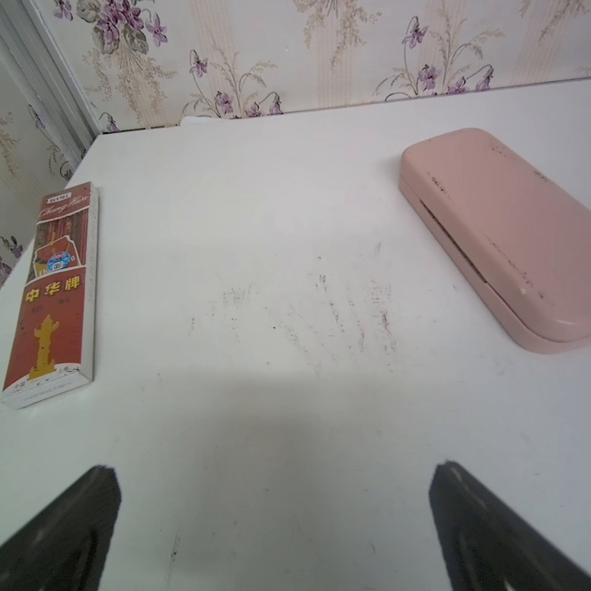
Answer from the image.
Looking through the gripper camera, what's the vertical distance between the gripper's aim line and the pink case near (x=568, y=284)? Tell me briefly.
Answer: Nudge it 0.015 metres up.
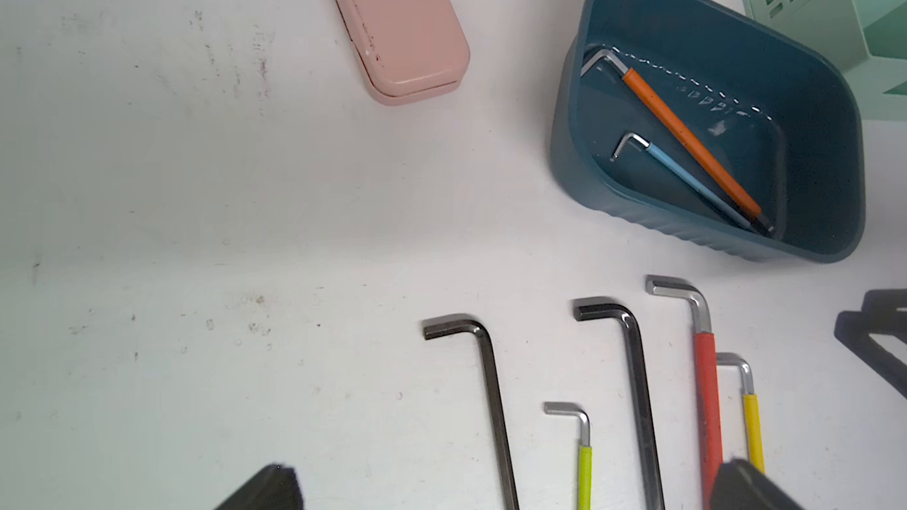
Looking through the gripper camera, what's the vertical distance between the gripper's aim line and the pink case near (x=405, y=32)? Tell me briefly.
Answer: Nudge it 0.069 metres up.
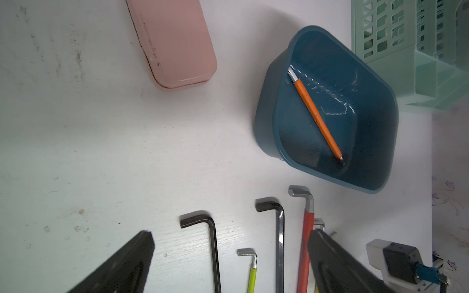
Looking through the gripper camera, what's the vertical distance between the gripper's aim line and the green organiser near (x=411, y=36)? Tell me briefly.
Answer: Nudge it 0.114 metres up.
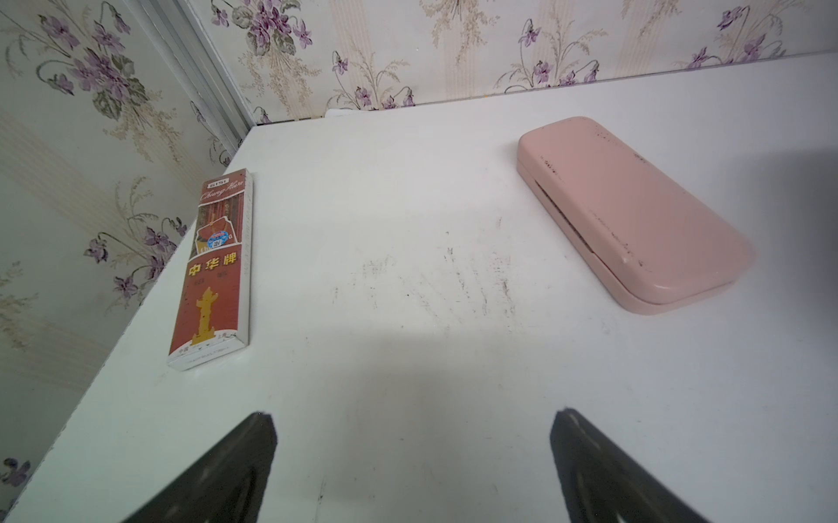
Looking through the gripper camera, what's the vertical distance between the gripper's aim line and the pink case near (x=664, y=253)? Tell me briefly.
Answer: Nudge it 0.013 metres up.
